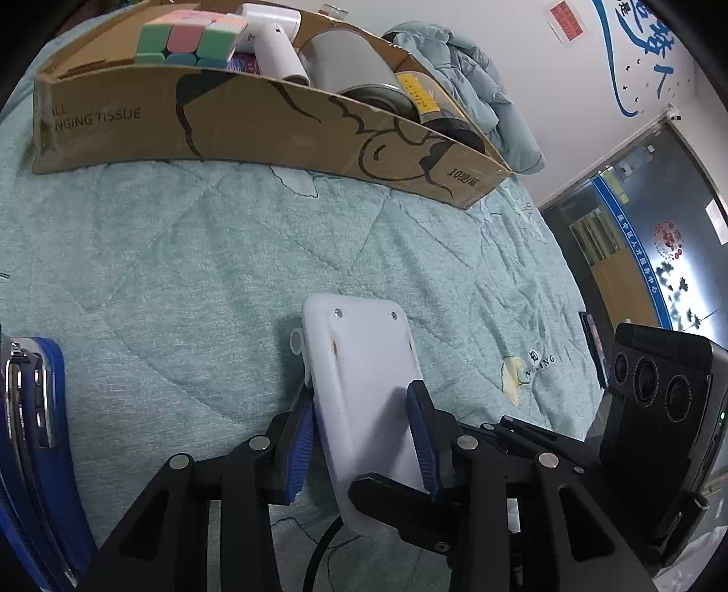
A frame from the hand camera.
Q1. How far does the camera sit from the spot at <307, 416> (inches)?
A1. 3.7 in

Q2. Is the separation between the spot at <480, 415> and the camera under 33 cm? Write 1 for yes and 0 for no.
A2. 1

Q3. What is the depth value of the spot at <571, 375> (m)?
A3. 0.285 m

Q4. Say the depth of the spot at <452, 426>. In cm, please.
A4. 8.4 cm

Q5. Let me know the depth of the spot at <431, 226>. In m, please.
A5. 0.228 m

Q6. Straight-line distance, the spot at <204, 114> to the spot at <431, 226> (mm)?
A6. 193 mm

